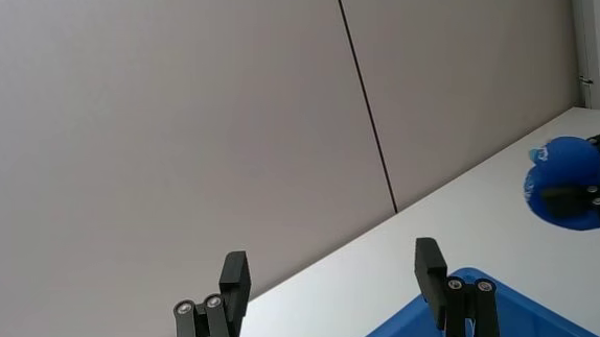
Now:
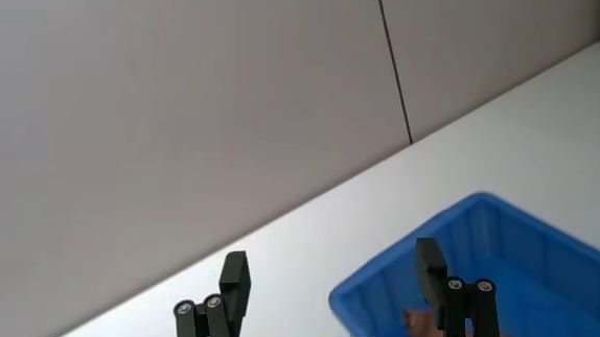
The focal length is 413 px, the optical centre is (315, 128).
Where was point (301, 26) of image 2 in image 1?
[282, 98]
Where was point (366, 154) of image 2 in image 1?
[350, 224]
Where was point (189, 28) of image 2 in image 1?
[169, 102]
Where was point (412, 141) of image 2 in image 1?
[397, 210]
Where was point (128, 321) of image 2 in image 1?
out of view
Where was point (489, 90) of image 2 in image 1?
[472, 155]
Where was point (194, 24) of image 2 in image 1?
[175, 98]
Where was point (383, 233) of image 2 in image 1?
[367, 313]
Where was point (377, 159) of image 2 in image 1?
[362, 228]
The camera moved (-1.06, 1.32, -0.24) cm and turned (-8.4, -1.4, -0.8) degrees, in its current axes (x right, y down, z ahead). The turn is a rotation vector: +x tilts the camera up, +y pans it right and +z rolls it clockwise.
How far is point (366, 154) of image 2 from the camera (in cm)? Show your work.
Match in image 1: (350, 224)
Lens distortion: small
With the camera's turn undone = (350, 224) rotated by (8.4, 1.4, 0.8) degrees = (358, 163)
Disparity in y = 163 − 154 = 9 px, too small to triangulate
Depth ≈ 59.9 cm
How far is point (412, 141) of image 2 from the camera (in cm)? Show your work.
Match in image 1: (397, 210)
Lens distortion: small
With the camera's turn undone = (397, 210) rotated by (8.4, 1.4, 0.8) degrees = (405, 150)
Disparity in y = 150 − 141 = 9 px, too small to triangulate
Depth ≈ 63.0 cm
